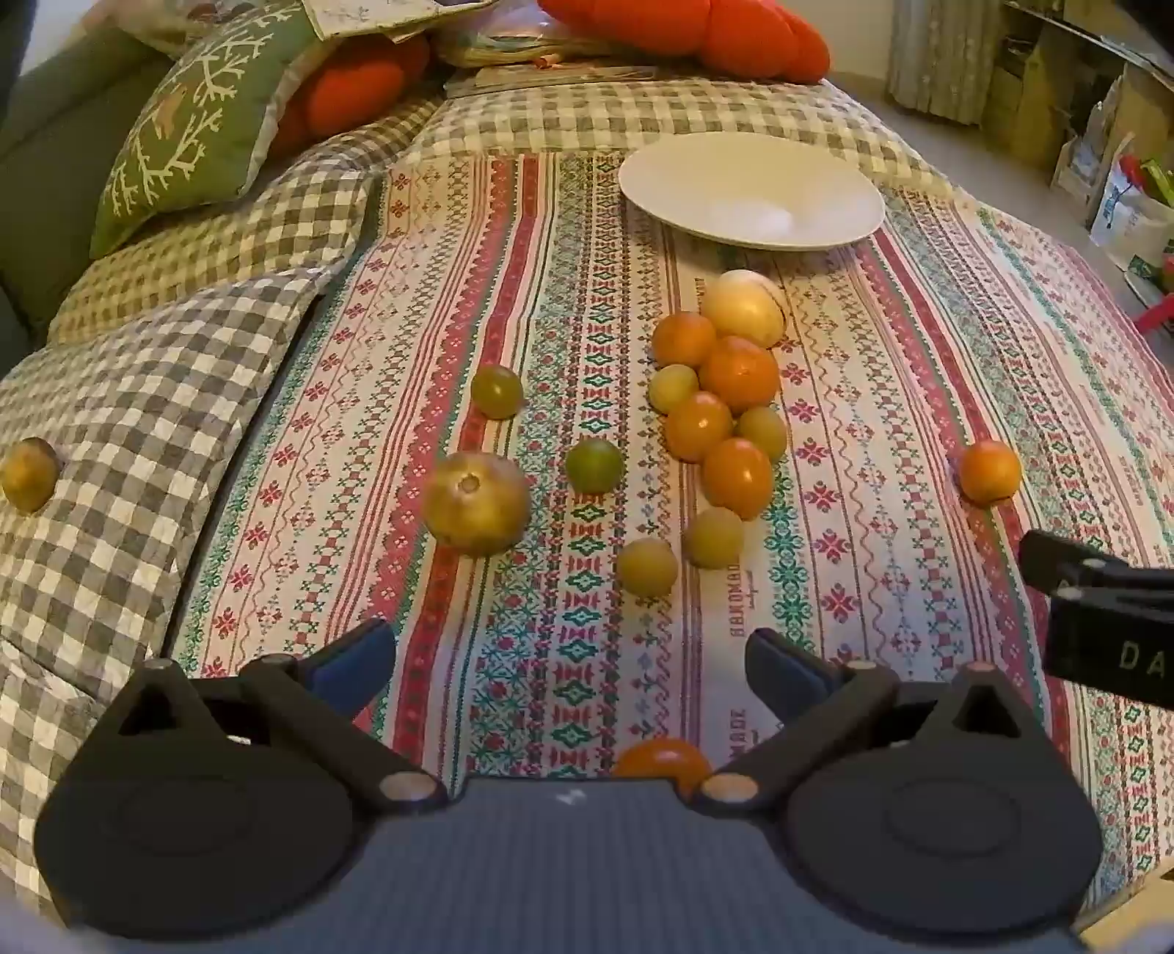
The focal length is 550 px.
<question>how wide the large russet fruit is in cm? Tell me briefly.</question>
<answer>Measured across, the large russet fruit comes to 4.7 cm.</answer>
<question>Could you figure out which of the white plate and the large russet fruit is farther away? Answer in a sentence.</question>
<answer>Between the white plate and the large russet fruit, the greater distance from the camera belongs to the white plate.</answer>
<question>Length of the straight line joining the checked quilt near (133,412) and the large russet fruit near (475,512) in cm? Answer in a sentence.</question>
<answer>The distance of the checked quilt from the large russet fruit is about 24.9 cm.</answer>
